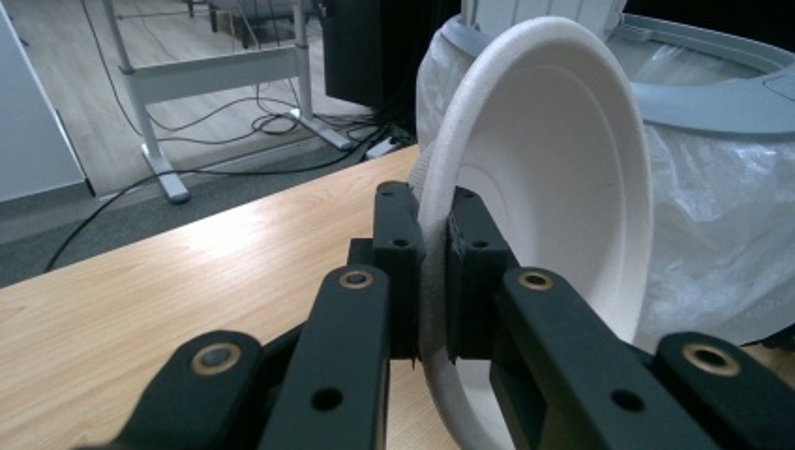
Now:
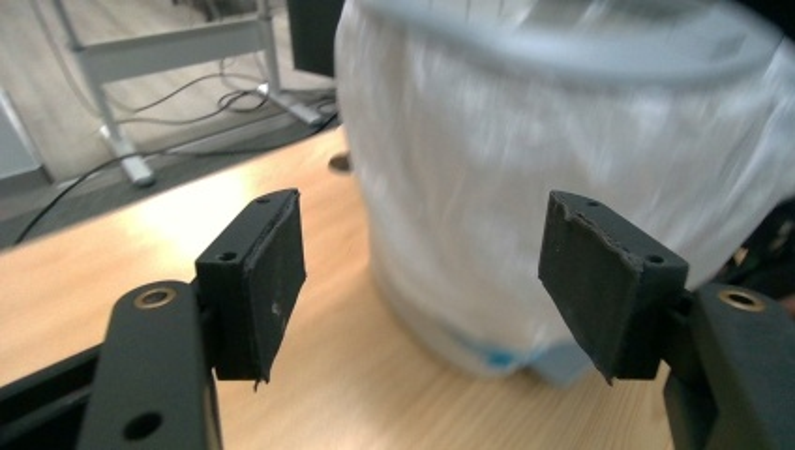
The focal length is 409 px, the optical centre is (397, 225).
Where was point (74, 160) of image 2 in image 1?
[114, 175]
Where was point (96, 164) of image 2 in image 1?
[135, 179]
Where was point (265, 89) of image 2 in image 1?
[297, 113]
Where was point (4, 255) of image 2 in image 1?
[76, 265]
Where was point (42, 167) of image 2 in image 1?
[86, 181]
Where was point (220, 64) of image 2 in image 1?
[255, 88]
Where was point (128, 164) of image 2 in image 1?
[165, 180]
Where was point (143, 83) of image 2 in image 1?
[182, 104]
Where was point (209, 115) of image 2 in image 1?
[242, 136]
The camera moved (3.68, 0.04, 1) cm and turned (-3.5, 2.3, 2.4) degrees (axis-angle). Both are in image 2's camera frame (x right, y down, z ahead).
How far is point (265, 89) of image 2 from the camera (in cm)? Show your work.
Match in image 1: (297, 113)
Lens distortion: small
With the camera's turn undone = (297, 113) rotated by (3.5, -2.3, -2.4) degrees = (272, 89)
Disparity in x = 272 − 265 = 7 px, too small to triangulate
Depth by eye ≈ 214.6 cm
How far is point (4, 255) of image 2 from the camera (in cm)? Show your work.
Match in image 1: (76, 265)
Lens distortion: small
With the camera's turn undone = (76, 265) rotated by (3.5, -2.3, -2.4) degrees = (52, 255)
Disparity in x = 52 − 4 = 48 px
Pixels from centre = 52 − 397 = -345 px
Depth = (focal length × move right − pixels from centre × move ahead) / disparity = (409 × 3.68 − (-345) × 1) / 48 = (1505.12 − (-345)) / 48 = 1850.12 / 48 = 38.5 cm
